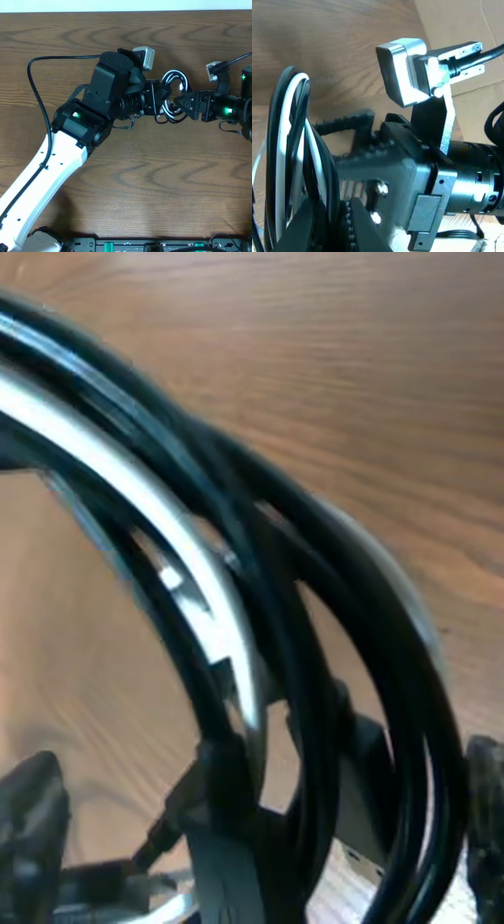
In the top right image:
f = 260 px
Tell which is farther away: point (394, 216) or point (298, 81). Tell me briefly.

Point (394, 216) is the farther one.

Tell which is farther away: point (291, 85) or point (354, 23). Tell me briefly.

Point (354, 23) is the farther one.

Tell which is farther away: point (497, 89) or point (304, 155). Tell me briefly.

Point (497, 89) is the farther one.

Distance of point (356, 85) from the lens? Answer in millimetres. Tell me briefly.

Estimated at 536 millimeters.

